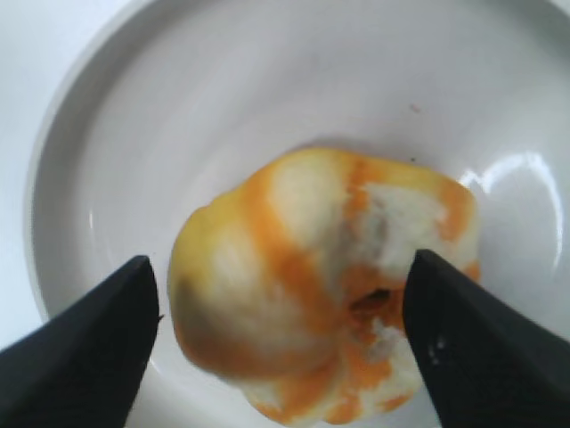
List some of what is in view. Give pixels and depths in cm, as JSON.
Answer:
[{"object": "plate", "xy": [108, 133], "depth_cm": 15.2}]

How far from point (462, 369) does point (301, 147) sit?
89 mm

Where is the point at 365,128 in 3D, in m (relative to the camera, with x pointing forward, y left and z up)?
(0.148, -0.027, 0.023)

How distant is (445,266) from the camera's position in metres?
0.107

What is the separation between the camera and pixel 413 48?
0.138 meters

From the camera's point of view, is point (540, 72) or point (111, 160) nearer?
point (540, 72)

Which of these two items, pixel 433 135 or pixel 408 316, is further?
pixel 433 135

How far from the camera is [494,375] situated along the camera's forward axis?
2.99 inches

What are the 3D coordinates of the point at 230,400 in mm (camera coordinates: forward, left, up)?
(188, 24, -87)

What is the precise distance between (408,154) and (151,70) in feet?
0.294

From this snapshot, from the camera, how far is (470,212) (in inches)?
5.44

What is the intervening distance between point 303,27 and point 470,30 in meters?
0.051

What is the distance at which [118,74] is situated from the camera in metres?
0.142

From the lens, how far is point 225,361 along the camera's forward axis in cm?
11.5

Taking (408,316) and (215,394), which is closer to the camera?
(408,316)

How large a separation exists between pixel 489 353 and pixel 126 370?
0.250ft

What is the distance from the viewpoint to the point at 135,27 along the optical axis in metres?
0.132

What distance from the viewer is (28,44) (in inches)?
6.39
